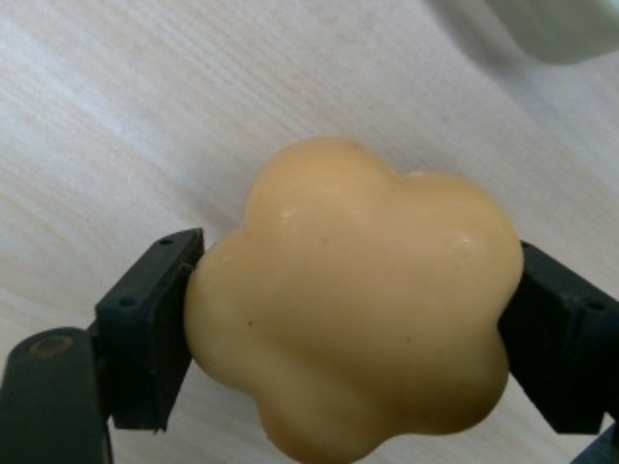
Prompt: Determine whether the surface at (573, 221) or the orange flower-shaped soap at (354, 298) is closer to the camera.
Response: The nearer one is the orange flower-shaped soap at (354, 298).

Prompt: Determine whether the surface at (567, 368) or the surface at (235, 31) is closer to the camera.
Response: The nearer one is the surface at (567, 368).

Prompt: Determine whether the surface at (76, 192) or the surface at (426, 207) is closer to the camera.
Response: The nearer one is the surface at (426, 207).

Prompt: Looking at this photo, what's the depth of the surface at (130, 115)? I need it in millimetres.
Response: I'd say 119mm.

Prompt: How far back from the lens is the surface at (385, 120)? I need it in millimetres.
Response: Roughly 124mm from the viewpoint.

